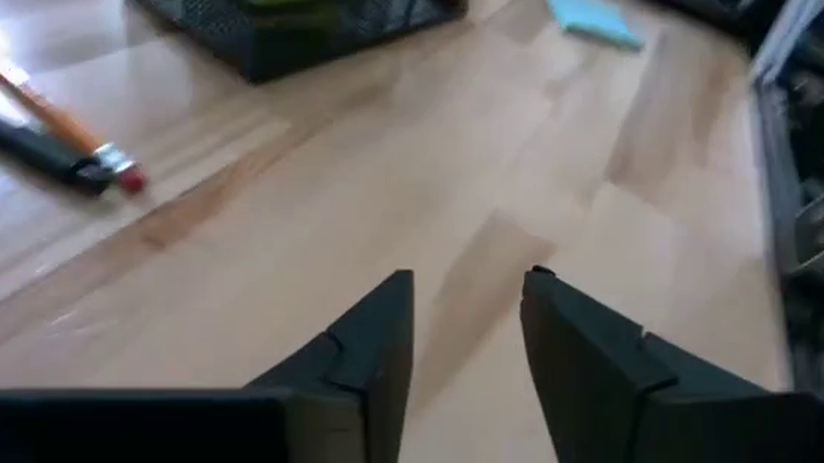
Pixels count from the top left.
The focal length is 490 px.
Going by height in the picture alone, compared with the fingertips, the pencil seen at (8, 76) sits higher.
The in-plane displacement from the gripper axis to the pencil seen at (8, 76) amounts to 0.18 meters to the left and 0.04 meters up.
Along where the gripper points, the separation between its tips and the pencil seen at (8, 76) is 0.10 meters.
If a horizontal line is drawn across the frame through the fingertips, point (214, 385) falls below it.
